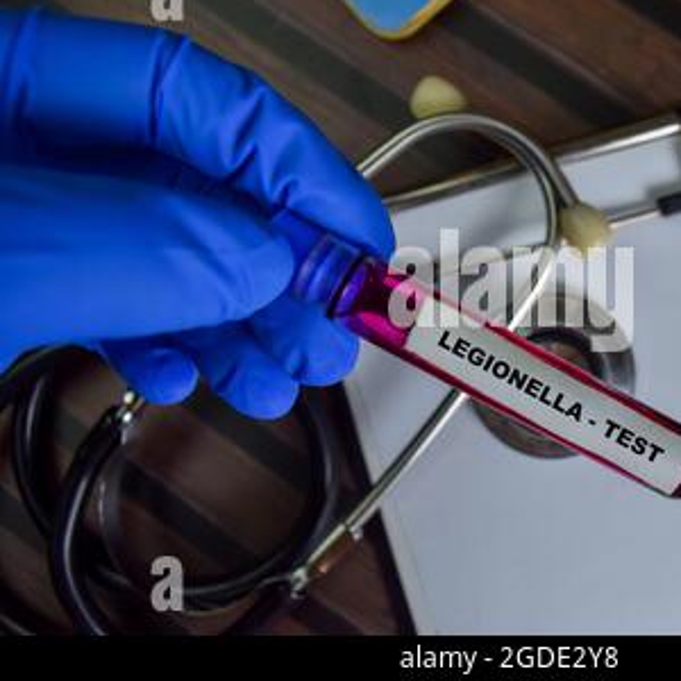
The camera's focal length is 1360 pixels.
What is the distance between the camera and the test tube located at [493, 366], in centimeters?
31.1 cm.

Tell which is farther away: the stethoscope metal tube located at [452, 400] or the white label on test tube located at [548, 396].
The stethoscope metal tube.

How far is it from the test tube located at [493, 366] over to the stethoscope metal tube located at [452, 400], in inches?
3.3 in.

